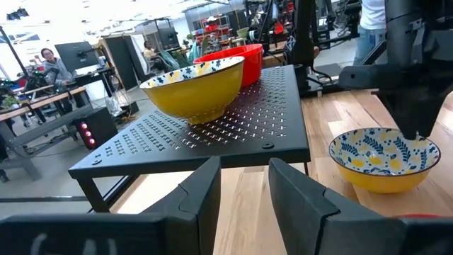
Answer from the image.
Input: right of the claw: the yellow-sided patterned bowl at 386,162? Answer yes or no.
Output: yes
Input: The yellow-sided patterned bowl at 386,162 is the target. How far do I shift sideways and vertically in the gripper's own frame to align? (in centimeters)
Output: 22.2 right; 10.4 down
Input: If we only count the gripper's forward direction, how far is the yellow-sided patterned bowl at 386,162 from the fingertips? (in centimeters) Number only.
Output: 20.3
